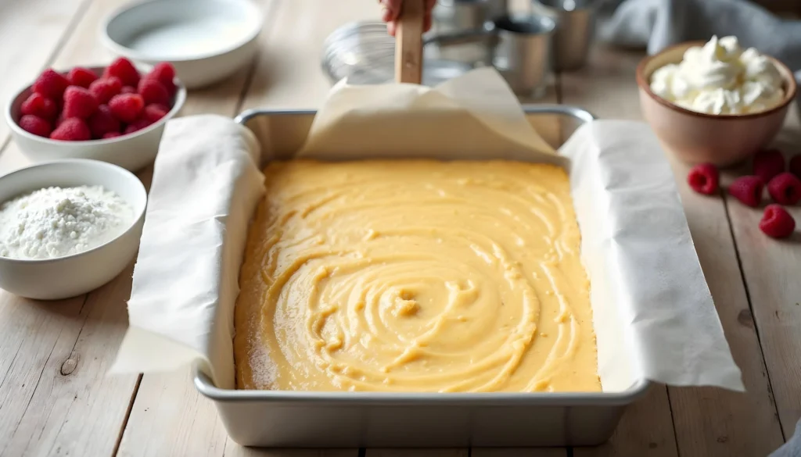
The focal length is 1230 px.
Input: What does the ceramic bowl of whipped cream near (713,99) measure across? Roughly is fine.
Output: Close to 103 mm.
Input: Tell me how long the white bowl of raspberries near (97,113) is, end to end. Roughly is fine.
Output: I'd put the white bowl of raspberries near (97,113) at 124 mm.
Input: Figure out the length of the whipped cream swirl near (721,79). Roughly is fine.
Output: Around 89 mm, longest side.
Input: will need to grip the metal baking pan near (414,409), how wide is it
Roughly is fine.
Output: I'd say 224 mm.
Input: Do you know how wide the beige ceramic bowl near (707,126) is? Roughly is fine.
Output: 95 mm wide.
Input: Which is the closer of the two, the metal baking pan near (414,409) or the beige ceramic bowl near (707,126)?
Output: I'd say the metal baking pan.
